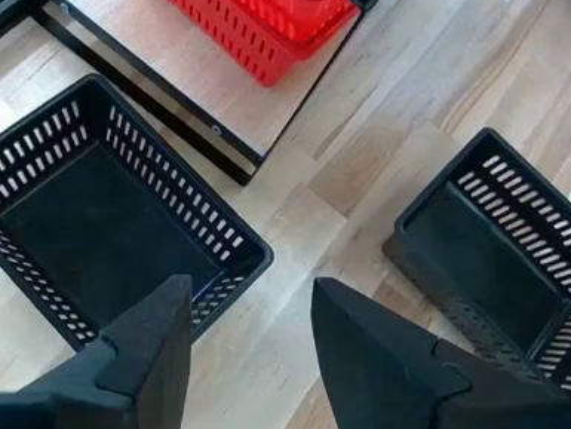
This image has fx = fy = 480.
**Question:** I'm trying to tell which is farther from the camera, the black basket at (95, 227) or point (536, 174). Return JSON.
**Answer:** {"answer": "point (536, 174)"}

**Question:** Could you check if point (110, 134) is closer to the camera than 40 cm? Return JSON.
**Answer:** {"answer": true}

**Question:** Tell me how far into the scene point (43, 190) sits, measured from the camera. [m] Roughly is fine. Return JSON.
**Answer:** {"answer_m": 0.30}

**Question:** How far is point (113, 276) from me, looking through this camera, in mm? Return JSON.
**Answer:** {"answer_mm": 295}

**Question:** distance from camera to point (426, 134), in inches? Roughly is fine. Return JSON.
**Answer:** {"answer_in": 16}

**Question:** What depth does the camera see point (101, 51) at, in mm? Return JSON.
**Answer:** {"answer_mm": 344}

